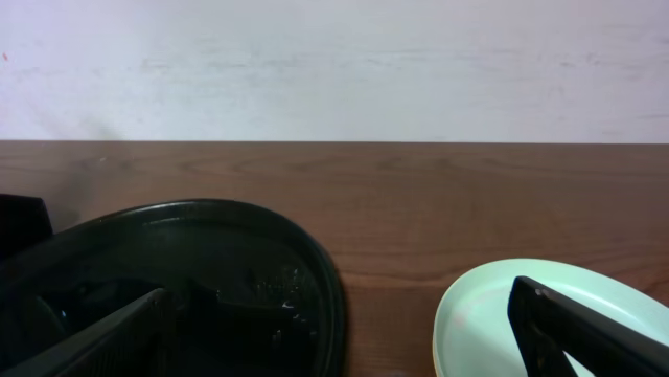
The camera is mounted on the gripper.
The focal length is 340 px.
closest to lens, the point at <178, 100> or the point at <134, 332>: the point at <134, 332>
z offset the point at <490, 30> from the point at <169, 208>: 9.9 centimetres
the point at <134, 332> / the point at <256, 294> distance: 24.8 centimetres
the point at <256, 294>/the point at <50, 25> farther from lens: the point at <50, 25>
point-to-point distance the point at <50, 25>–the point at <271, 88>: 38.5 centimetres
